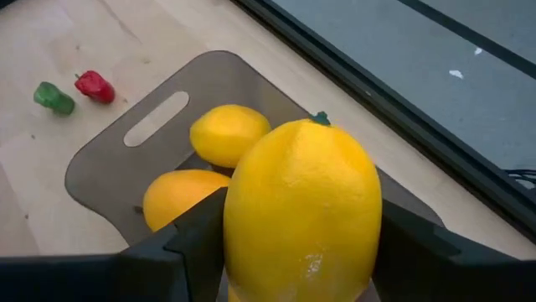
Which one, the yellow fruit seen at (228, 130) or the red pepper seen at (95, 88), is not the rightmost of the two?
a) the red pepper
b) the yellow fruit
a)
If the green pepper seen at (48, 96) shifted slightly right in the frame, would the horizontal distance between the green pepper seen at (48, 96) and the yellow fruit seen at (228, 130) shrink?
a) yes
b) no
a)
To come at the green pepper seen at (48, 96) from its side facing away from the gripper, should you approach it from its left or right, in the camera's view?
a) right
b) left
b)
